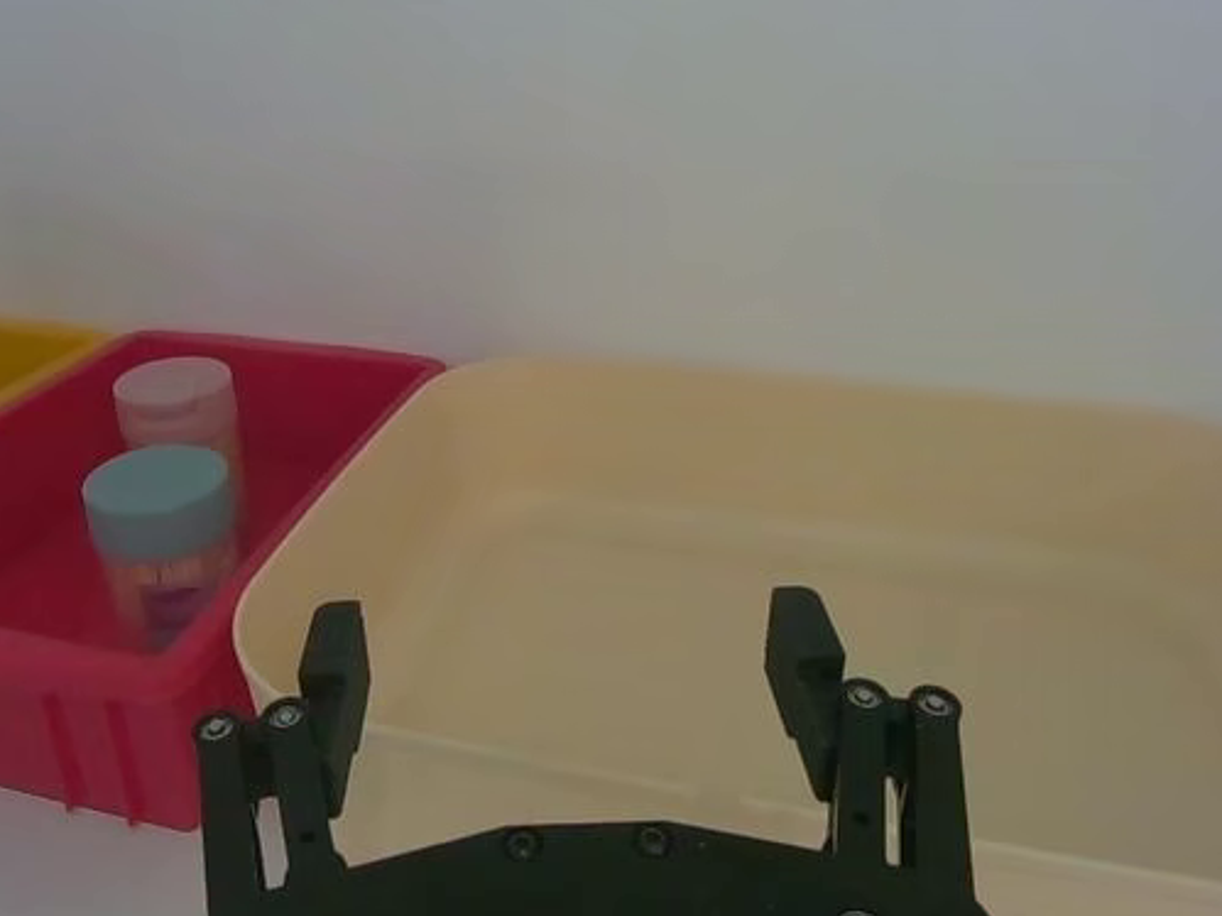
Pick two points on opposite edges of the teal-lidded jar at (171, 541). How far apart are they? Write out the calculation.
Real span ≈ 4.7 cm
Edge pixels: (104, 564), (236, 519)
Apparent span = sqrt((236 - 104)^2 + (564 - 519)^2) = 139 px
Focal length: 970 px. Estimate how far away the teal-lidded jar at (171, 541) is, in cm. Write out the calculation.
Depth = focal length * real span / apparent span = 970 * 4.7 / 139 = 32.8 cm
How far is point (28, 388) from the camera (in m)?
0.439
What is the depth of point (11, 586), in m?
0.413
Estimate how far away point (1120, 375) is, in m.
0.401
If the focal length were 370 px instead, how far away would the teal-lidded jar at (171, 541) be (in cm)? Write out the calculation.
Depth = focal length * real span / apparent span = 370 * 4.7 / 139 = 12.5 cm
